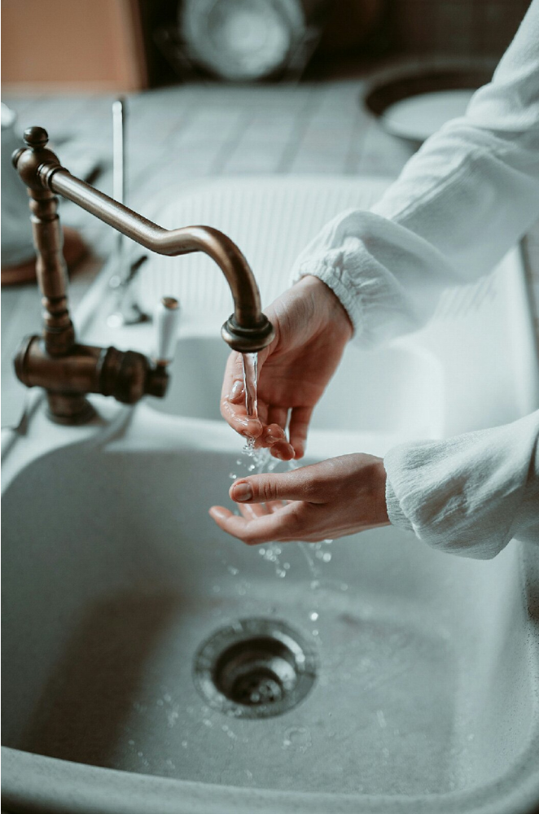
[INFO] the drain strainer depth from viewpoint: 45.2 inches.
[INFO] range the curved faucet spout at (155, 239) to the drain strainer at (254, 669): 21.2 inches.
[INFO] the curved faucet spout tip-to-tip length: 8.0 inches.
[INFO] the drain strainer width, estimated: 4.7 inches.
